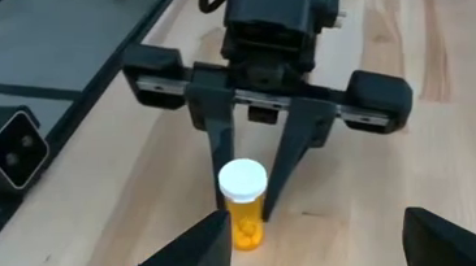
Distance from the fingertips to the white cap: 11.4 cm.
